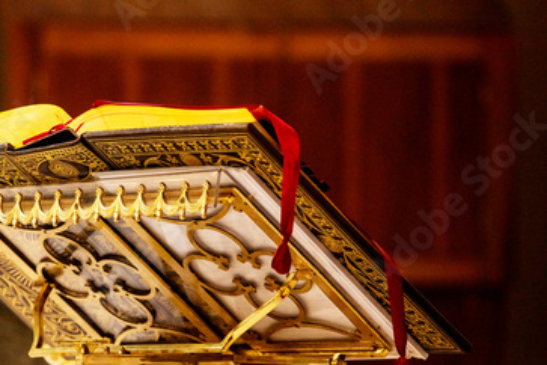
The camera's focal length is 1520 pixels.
As far as I can tell, the hanging red ribbon at (287, 183) is 4.2 ft from the camera.
Going straight from the red ribbon bookmark at (397, 317) to the hanging red ribbon at (287, 183) covers 0.6 ft.
